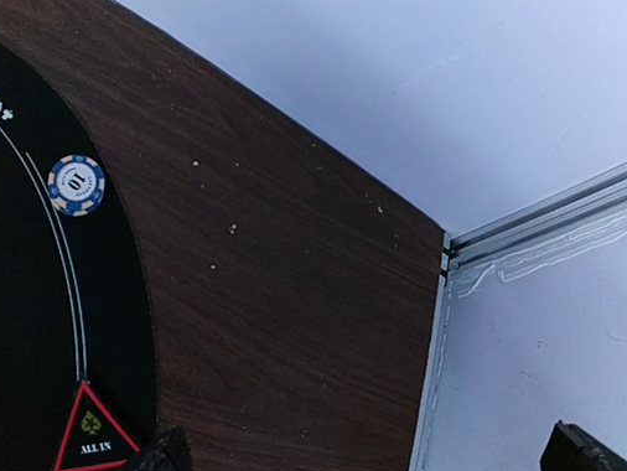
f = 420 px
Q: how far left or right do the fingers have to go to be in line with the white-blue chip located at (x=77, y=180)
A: left by 0.192 meters
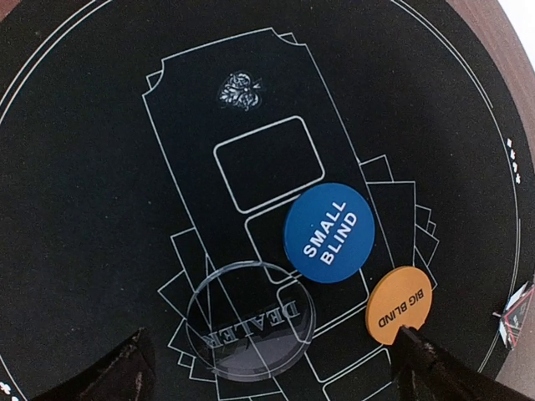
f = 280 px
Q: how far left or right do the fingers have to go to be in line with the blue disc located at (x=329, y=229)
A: right by 0.026 meters
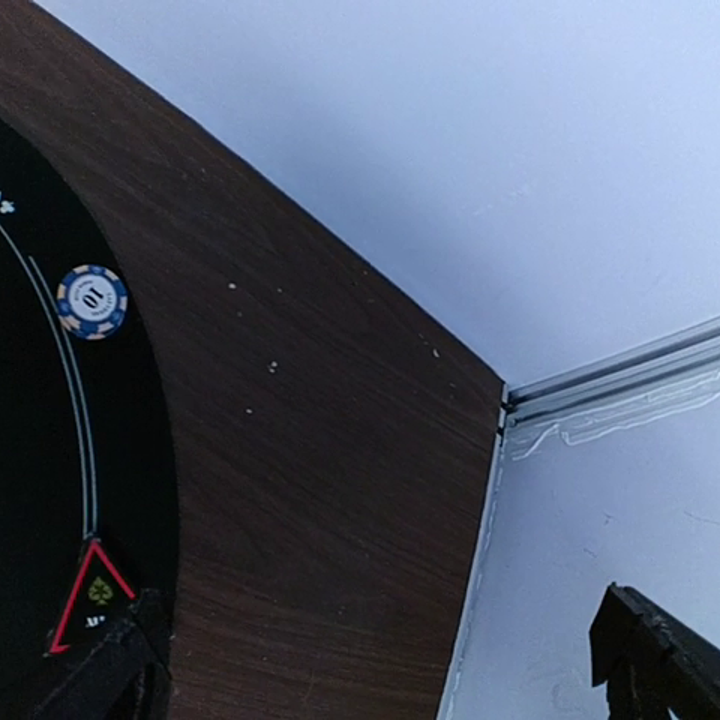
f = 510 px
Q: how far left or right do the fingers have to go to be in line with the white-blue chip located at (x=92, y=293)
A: left by 0.157 meters
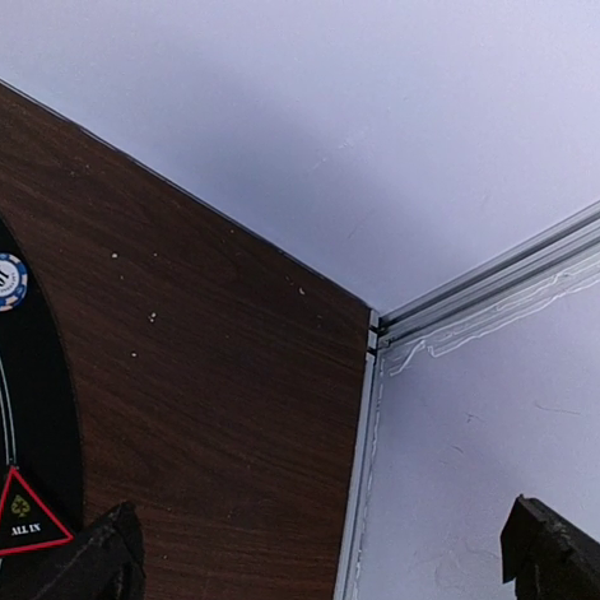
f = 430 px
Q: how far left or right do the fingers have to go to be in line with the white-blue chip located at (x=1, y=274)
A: left by 0.224 meters
